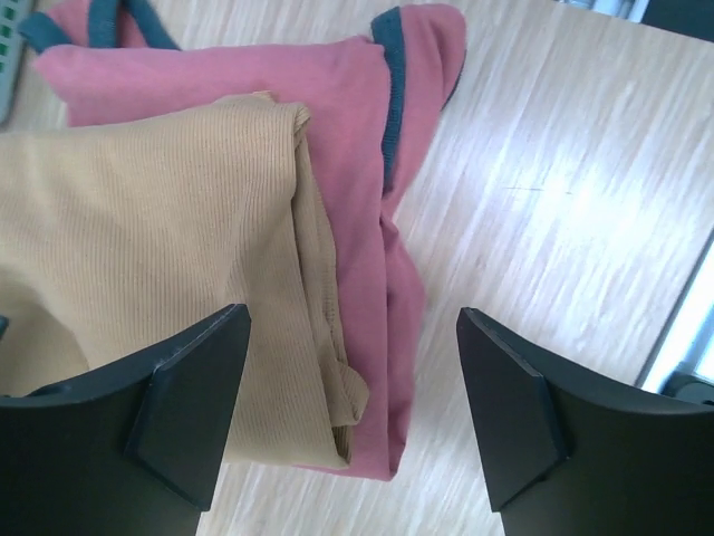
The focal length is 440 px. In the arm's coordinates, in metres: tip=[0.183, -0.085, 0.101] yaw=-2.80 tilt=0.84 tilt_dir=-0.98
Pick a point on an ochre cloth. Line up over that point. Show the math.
Ochre cloth: pixel (142, 226)
Spot straight below the gripper: (382, 298)
Error right in the picture ~ -0.084 m
Error up in the picture ~ 0.032 m
Picture right, in the arm's axes = (cos(yaw), sin(yaw)) = (cos(-2.80), sin(-2.80)) = (-0.942, -0.335)
Picture up, in the arm's axes = (-sin(yaw), cos(yaw)) = (0.335, -0.942)
Move = error right * picture right + error up * picture up = -0.084 * (-0.942, -0.335) + 0.032 * (0.335, -0.942) = (0.090, -0.002) m
New position = tip + move = (0.183, -0.085) + (0.090, -0.002) = (0.273, -0.087) m
Distance to move = sqrt(0.090**2 + (-0.002)**2) = 0.090 m
Already lined up (within 0.02 m)? 0.090 >= 0.02, so no
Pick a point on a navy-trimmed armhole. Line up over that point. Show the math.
Navy-trimmed armhole: pixel (387, 34)
Spot straight below the gripper: (382, 298)
Error right in the picture ~ -0.001 m
Error up in the picture ~ 0.122 m
Picture right, in the arm's axes = (cos(yaw), sin(yaw)) = (cos(-2.80), sin(-2.80)) = (-0.942, -0.335)
Picture up, in the arm's axes = (-sin(yaw), cos(yaw)) = (0.335, -0.942)
Move = error right * picture right + error up * picture up = -0.001 * (-0.942, -0.335) + 0.122 * (0.335, -0.942) = (0.042, -0.115) m
New position = tip + move = (0.183, -0.085) + (0.042, -0.115) = (0.225, -0.200) m
Distance to move = sqrt(0.042**2 + (-0.115)**2) = 0.122 m
Already lined up (within 0.02 m)? 0.122 >= 0.02, so no
